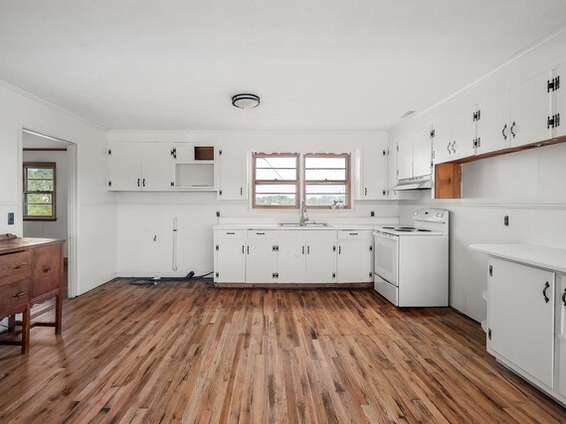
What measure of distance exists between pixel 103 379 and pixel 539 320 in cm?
294

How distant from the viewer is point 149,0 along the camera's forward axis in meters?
1.72

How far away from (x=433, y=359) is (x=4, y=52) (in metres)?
4.22

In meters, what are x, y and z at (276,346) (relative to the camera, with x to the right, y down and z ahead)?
(-0.07, 1.18, 2.59)

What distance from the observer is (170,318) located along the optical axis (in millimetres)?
3177

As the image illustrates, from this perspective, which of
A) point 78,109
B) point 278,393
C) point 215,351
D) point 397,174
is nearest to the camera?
point 278,393

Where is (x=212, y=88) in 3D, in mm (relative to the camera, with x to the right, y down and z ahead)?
(-739, -1282, 3033)

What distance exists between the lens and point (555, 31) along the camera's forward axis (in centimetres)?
213

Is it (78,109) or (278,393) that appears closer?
(278,393)

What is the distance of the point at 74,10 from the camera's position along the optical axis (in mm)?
1787

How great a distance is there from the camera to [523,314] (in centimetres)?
206

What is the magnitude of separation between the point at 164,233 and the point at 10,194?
2220mm

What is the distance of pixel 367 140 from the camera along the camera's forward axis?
4.81 m

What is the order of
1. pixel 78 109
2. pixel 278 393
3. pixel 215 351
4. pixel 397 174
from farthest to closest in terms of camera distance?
pixel 397 174 > pixel 78 109 > pixel 215 351 > pixel 278 393

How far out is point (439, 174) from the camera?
11.4 ft

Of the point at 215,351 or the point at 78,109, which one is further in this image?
the point at 78,109

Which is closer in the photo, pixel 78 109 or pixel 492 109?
pixel 492 109

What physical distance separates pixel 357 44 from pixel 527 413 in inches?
105

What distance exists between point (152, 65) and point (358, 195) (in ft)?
11.2

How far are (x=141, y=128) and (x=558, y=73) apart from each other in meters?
4.83

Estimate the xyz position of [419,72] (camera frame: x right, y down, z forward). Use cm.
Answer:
(125, -128, 276)

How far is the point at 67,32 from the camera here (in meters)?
2.01

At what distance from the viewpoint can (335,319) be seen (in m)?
3.24
